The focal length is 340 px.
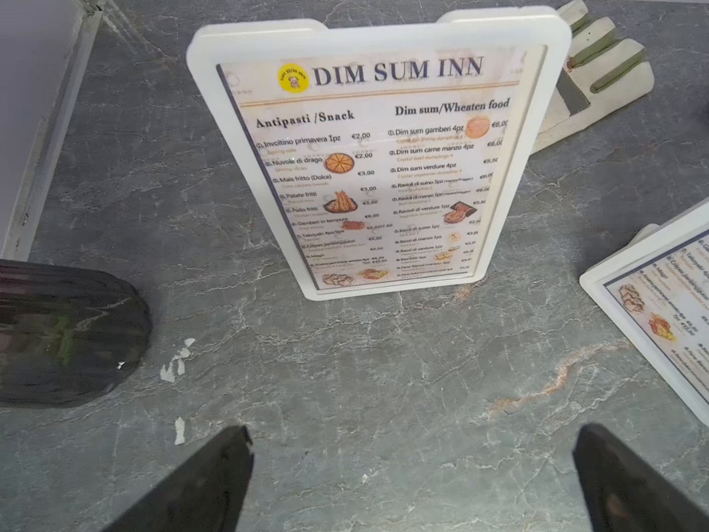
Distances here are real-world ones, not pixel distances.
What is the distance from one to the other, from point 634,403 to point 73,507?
0.481 meters

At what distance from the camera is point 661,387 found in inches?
10.95

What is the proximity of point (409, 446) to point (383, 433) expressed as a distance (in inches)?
0.95

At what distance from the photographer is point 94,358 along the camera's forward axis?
1.005 ft

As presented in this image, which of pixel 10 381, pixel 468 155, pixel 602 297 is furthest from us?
pixel 602 297

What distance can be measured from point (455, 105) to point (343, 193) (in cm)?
8.3

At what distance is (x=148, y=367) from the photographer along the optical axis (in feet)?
1.096

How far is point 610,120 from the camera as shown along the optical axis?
1.137ft

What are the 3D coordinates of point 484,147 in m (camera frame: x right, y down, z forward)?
(0.076, -0.064, 0.185)

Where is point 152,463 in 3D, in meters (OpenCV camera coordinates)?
(-0.163, 0.152, 0.314)

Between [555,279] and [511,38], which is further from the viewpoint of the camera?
[555,279]

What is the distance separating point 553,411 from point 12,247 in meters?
0.532

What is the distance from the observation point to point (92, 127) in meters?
0.404

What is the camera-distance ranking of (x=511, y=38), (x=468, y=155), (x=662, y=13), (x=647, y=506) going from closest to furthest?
(x=647, y=506), (x=511, y=38), (x=468, y=155), (x=662, y=13)

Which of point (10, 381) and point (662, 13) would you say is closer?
point (10, 381)

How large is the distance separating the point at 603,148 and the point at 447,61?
30.8 cm

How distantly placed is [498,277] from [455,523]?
0.200 m

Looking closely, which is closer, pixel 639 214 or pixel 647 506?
pixel 647 506

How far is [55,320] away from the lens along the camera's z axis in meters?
0.286

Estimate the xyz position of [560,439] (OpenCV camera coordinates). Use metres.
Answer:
(0.181, 0.143, 0.278)

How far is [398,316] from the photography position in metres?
0.319

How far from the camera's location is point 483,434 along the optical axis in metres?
0.286

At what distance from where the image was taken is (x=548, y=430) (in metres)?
0.280
